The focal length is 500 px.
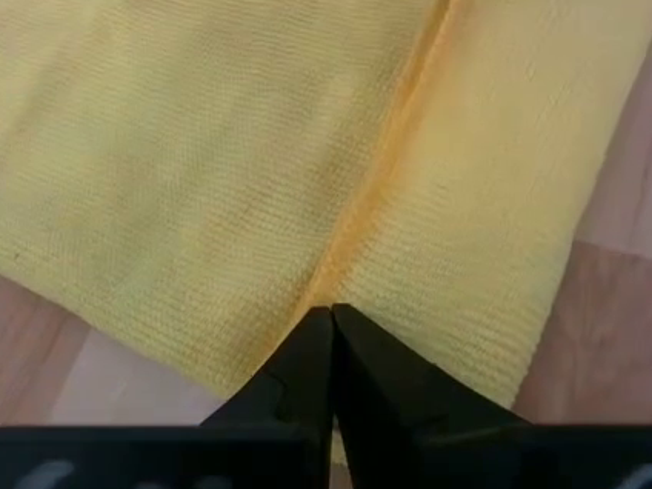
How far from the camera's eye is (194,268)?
0.125 metres

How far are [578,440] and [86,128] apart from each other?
0.151 m

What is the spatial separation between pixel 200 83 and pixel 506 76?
0.281 feet

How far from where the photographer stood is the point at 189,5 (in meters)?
0.158

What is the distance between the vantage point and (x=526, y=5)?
0.459 feet

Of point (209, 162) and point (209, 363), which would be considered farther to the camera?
point (209, 162)

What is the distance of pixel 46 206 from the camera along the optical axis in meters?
0.138

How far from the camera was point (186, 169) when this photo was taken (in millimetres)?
136

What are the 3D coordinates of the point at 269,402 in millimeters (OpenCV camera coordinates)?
(-7, 20, 63)

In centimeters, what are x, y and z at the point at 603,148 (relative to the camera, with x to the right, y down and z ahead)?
(6.7, -2.3, 12.6)

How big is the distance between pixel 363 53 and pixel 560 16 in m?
0.053

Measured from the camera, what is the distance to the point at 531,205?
0.121m

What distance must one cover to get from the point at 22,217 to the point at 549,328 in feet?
0.465

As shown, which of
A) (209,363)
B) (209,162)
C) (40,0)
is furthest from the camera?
(40,0)

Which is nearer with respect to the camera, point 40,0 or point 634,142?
point 634,142

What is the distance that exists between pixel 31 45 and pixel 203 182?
0.295 ft

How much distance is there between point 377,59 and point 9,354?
0.422ft

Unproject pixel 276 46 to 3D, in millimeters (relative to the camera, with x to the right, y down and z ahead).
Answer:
(-15, -59, 147)

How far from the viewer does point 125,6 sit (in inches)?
6.37

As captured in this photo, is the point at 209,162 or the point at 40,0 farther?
the point at 40,0

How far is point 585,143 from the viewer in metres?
0.126

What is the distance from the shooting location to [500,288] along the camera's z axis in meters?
0.115

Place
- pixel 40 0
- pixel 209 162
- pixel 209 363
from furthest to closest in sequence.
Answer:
pixel 40 0, pixel 209 162, pixel 209 363
